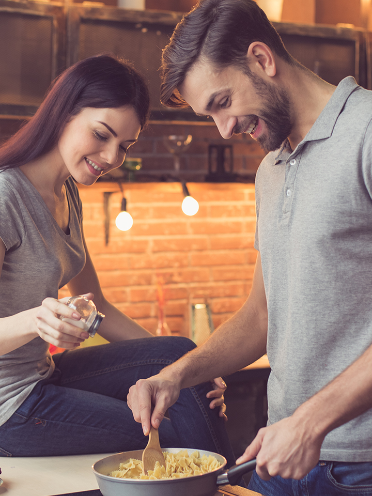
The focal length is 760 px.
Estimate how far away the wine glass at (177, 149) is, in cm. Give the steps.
Opposite edges: (177, 135), (177, 171)
Real span ~ 16.1 cm
Apparent span = 171 - 135 = 36 px
Distance from the camera = focal length * real span / apparent span = 760 * 16.1 / 36 = 339.9 cm
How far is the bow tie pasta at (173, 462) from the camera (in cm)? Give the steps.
Opposite edges: (109, 475), (218, 460)
Real span ~ 21.2 cm
Apparent span = sqrt((218 - 109)**2 + (475 - 460)**2) = 110 px
Distance from the camera = focal length * real span / apparent span = 760 * 21.2 / 110 = 146.5 cm
